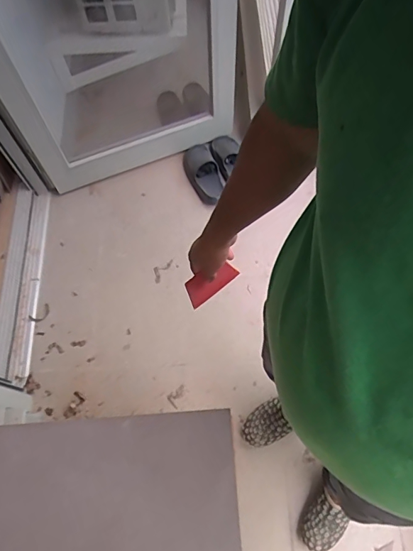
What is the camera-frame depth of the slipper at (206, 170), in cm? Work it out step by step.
Edge pixels: (191, 147), (216, 203)
True size across the line of sight ≈ 23.2 cm
Apparent size = √((216 − 191)² + (203 − 147)²) = 61 px
Focal length ≈ 410 px
Distance = focal length × true size ÷ apparent size = 410 × 23.2 ÷ 61 = 155.9 cm
